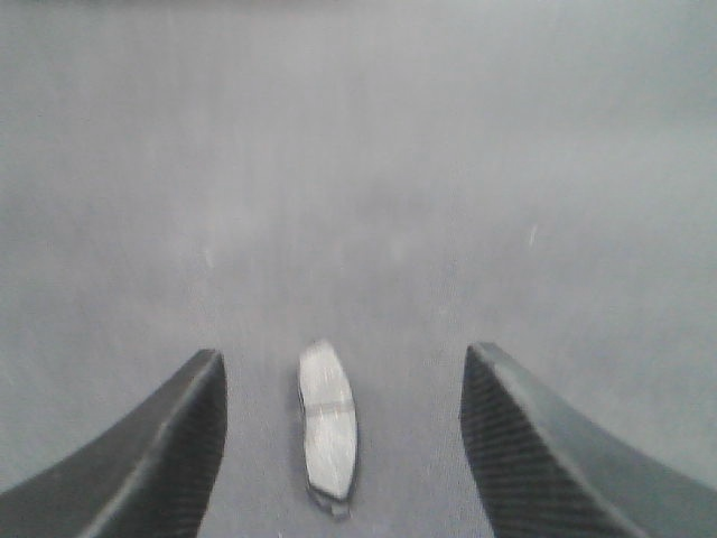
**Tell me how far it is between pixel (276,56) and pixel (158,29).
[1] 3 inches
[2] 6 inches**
2

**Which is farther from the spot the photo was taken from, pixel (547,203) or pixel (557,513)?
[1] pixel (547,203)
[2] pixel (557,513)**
1

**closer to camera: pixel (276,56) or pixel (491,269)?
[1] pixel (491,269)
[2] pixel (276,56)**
1

